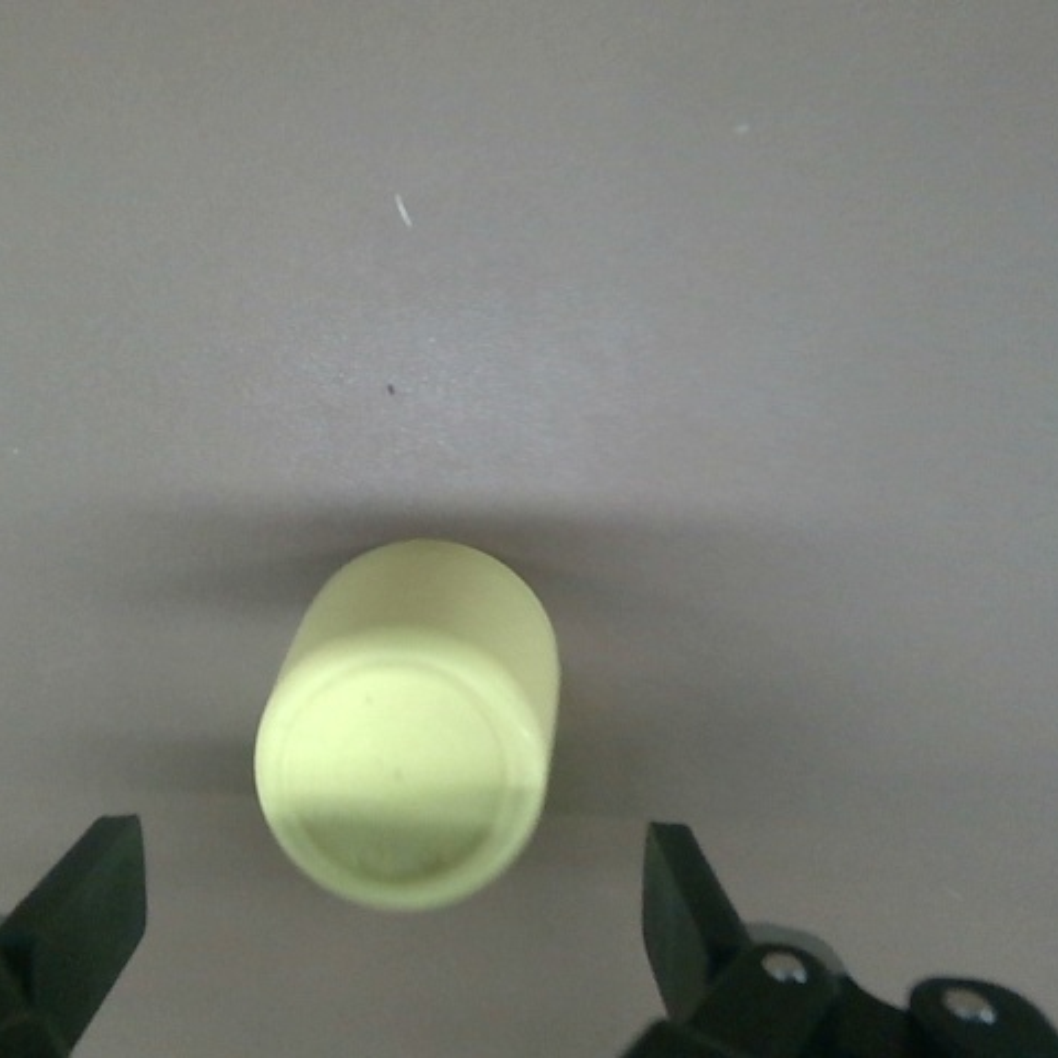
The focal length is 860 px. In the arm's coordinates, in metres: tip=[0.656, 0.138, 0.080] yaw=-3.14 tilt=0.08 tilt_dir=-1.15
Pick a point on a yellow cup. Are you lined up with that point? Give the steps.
Yellow cup: at (402, 759)
Where the gripper would land: (403, 842)
Gap right in the picture ≈ 0.000 m
Gap up in the picture ≈ 0.017 m
Picture right, in the arm's axes = (cos(yaw), sin(yaw)) = (cos(-3.14), sin(-3.14)) = (-1.000, -0.002)
Picture up, in the arm's axes = (-sin(yaw), cos(yaw)) = (0.002, -1.000)
Move = gap right × picture right + gap up × picture up = 0.000 × (-1.000, -0.002) + 0.017 × (0.002, -1.000) = (0.000, -0.017) m
New position = tip + move = (0.656, 0.138) + (0.000, -0.017) = (0.656, 0.121) m
Length of the move = √(0.000² + (-0.017)²) = 0.017 m
Lined up (within 0.02 m)? 0.017 < 0.02, so yes
